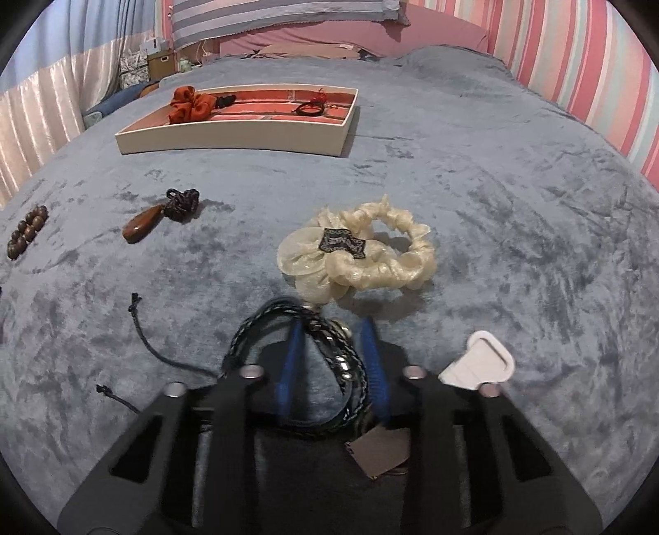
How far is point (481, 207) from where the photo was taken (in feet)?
0.665

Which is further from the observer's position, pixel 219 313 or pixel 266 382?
pixel 219 313

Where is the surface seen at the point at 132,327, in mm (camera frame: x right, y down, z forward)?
(-113, 38, 111)

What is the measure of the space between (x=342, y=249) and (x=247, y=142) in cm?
18.2

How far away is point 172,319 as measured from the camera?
4.68 inches

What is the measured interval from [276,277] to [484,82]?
0.863 metres

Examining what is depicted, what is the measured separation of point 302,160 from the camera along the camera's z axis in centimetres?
23.2

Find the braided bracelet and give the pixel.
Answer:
[329,350]

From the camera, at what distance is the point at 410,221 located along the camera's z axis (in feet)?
0.479

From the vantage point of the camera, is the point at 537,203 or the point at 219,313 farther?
the point at 537,203

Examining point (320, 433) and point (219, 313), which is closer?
point (320, 433)

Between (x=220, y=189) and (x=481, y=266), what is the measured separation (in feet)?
0.700

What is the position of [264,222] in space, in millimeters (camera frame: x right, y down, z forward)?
(-44, -28, 171)

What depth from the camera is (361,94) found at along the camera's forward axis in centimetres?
47.1

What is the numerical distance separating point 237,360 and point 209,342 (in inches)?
0.73

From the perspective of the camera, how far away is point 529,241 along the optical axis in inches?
7.20

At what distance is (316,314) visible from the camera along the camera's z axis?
0.124 metres

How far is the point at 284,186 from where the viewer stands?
7.89 inches
